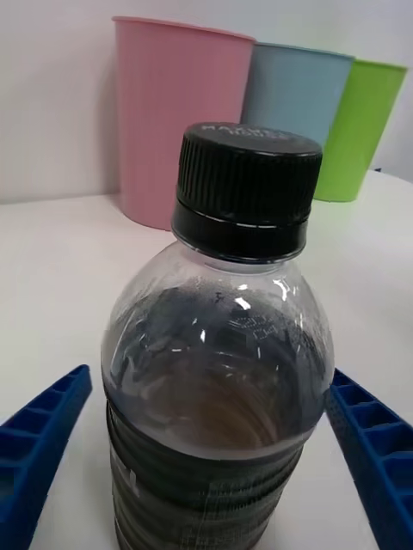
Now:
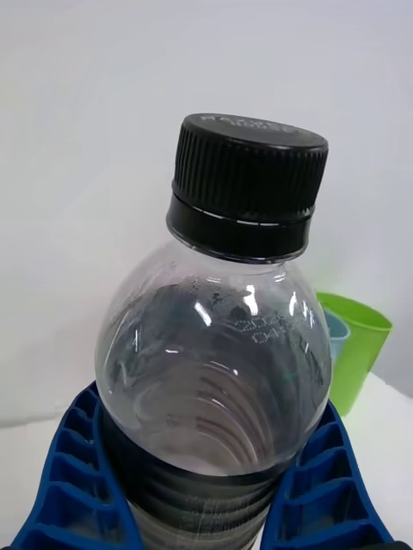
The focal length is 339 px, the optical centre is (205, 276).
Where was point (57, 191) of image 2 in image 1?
out of view
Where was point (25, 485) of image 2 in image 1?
[22, 232]
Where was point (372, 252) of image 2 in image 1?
out of view
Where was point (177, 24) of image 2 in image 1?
out of view
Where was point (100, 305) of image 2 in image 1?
[59, 41]
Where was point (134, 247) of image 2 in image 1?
out of view
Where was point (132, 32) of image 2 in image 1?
out of view
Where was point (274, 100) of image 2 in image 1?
out of view
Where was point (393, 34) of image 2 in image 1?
out of view
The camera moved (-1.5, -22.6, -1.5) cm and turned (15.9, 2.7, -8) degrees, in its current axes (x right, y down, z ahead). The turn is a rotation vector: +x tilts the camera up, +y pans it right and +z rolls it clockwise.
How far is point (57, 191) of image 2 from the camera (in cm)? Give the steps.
Same point in image 1: out of view, so can't triangulate
Depth ≈ 39.3 cm
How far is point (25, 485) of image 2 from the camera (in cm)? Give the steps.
Same point in image 1: (22, 232)
Lens distortion: small
With the camera's turn undone = (22, 232) rotated by (-15.9, -2.7, 8) degrees = (4, 300)
Shift in y = 300 - 485 = -185 px
Pixels from centre = 300 - 276 = 24 px
Depth = (focal length · move down - pixels from centre · move ahead) / shift = (339 · (-22.6) - 24 · (-1.5)) / (-185) = (-7661.4 - (-36)) / (-185) = -7625.4 / (-185) = 41.2 cm
